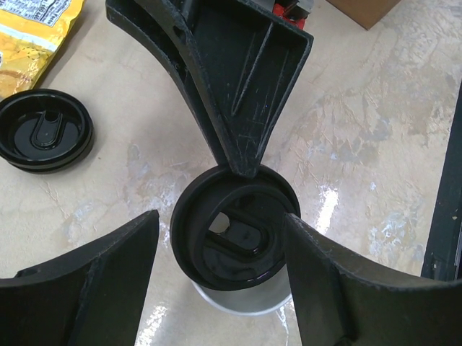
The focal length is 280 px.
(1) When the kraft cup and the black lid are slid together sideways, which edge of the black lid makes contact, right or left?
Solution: right
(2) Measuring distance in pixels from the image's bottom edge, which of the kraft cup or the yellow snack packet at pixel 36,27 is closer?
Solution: the kraft cup
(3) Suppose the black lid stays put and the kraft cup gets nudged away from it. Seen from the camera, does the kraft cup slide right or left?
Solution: right
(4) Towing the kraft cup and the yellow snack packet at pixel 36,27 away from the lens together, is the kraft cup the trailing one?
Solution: yes
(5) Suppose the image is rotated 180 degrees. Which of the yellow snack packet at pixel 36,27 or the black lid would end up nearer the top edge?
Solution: the black lid
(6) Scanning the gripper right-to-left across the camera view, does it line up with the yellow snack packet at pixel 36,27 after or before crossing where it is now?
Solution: after
